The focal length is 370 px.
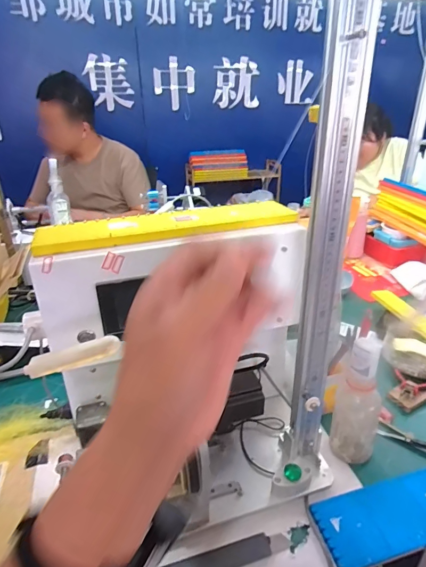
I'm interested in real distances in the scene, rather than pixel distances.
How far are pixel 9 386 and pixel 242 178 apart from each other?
2.038 m

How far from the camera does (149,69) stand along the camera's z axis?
2.365 m

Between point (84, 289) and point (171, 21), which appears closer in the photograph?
point (84, 289)

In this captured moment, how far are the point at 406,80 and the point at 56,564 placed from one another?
184.4 centimetres

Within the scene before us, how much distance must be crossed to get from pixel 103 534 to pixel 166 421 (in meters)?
0.079

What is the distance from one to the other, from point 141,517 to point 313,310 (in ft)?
0.963

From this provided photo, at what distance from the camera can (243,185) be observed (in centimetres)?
252.7

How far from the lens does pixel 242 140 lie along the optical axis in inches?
105.88

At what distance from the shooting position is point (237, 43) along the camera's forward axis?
229.5cm

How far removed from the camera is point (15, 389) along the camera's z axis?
0.752 meters

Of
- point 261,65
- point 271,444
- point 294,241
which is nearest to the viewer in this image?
point 294,241

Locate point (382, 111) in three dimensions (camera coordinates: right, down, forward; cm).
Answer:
(75.2, -76.3, 158.9)

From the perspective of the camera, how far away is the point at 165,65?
7.731ft

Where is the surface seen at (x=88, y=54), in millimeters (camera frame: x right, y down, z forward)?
(-784, -1450, 2284)

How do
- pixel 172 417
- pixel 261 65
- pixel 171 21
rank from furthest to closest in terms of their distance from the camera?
pixel 261 65 → pixel 171 21 → pixel 172 417

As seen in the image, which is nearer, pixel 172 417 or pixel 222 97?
pixel 172 417

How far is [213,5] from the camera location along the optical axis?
217.2 cm

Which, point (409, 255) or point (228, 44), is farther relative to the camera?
point (228, 44)

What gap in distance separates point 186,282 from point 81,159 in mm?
1717

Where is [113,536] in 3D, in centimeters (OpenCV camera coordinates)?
(-5.7, 14.6, 21.8)

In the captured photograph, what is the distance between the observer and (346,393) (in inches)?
21.59

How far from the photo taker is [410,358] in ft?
2.377

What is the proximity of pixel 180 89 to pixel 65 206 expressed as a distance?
1.605 metres
